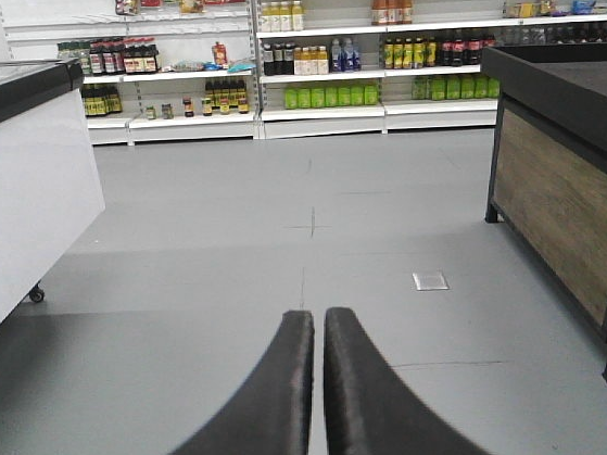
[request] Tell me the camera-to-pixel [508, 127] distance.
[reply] 6.9 ft
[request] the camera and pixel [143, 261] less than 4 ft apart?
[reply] no
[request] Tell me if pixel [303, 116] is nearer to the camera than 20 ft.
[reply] yes
